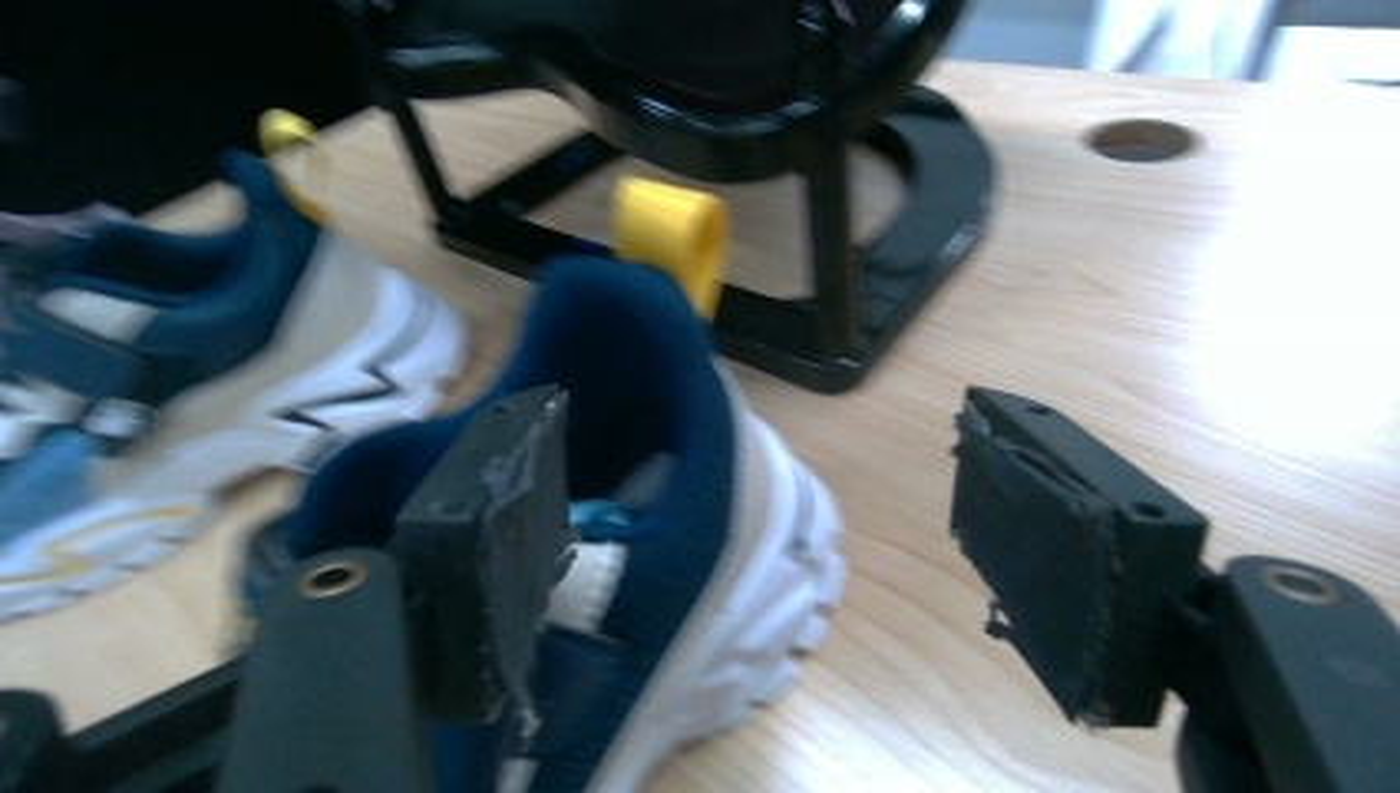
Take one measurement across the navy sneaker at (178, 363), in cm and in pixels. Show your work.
Real size ≈ 10.2 cm
Endpoints: (108, 223), (236, 480)
Size in the image = √((236 − 108)² + (480 − 223)²) = 287 px
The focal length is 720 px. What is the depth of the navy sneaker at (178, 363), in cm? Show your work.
Depth = focal length × real size / size in the image = 720 × 10.2 / 287 = 25.6 cm
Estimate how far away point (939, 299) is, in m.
0.29
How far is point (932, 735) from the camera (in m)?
0.17
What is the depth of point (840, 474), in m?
0.23
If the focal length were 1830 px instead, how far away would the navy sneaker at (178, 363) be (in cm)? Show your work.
Depth = focal length × real size / size in the image = 1830 × 10.2 / 287 = 65.0 cm
